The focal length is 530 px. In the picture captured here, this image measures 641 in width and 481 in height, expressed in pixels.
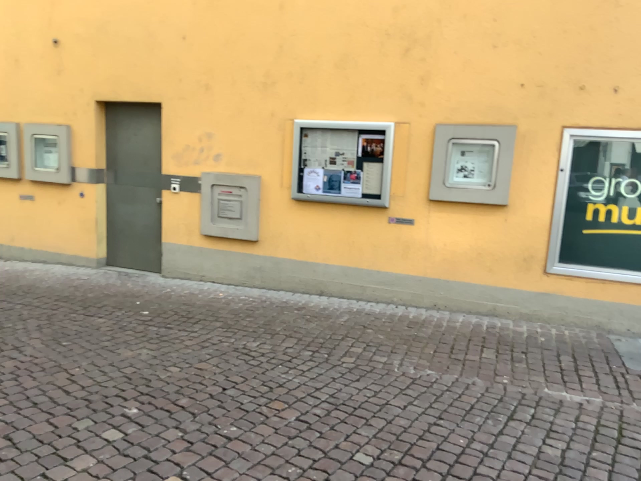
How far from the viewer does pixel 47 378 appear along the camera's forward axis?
3.34 metres

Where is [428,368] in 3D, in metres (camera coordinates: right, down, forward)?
(0.82, 0.93, 3.85)

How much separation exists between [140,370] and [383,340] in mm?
1962

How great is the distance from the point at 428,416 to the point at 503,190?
263 cm

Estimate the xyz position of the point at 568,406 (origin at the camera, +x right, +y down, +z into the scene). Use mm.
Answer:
(1587, 1035, 3312)

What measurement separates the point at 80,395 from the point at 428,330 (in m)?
2.89

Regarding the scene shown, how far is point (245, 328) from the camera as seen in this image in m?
4.77

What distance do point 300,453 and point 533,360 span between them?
2226 millimetres

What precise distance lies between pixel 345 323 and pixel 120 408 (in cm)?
244

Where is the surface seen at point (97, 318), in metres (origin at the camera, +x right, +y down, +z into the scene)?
(-2.02, 0.72, 4.91)

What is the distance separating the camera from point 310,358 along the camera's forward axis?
399 cm

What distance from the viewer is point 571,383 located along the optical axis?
365 centimetres

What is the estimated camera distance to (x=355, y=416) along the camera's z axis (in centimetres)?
306

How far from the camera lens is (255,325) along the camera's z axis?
16.0 feet

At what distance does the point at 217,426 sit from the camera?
9.34ft

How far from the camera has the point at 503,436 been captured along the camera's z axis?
2898 millimetres

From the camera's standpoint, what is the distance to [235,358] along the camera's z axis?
3928mm
